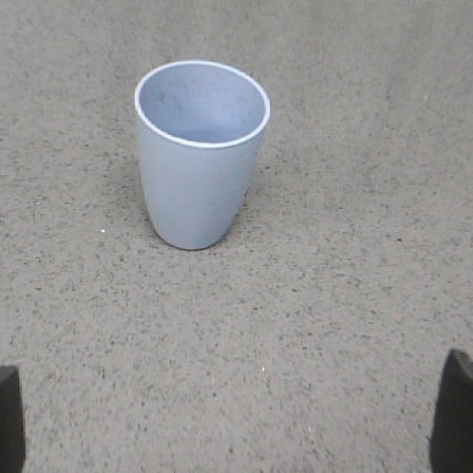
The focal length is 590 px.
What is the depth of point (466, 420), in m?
0.092
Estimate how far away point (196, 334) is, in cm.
36.7
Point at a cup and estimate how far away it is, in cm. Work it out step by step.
Location: (204, 112)
Edge pixels: (202, 61), (202, 247)
Span in pixels = 247 − 61 = 186 px
Physical span ≈ 11.7 cm
Distance from the camera = focal length × physical span / span in pixels = 590 × 11.7 / 186 = 37.1 cm
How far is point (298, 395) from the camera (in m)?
0.350
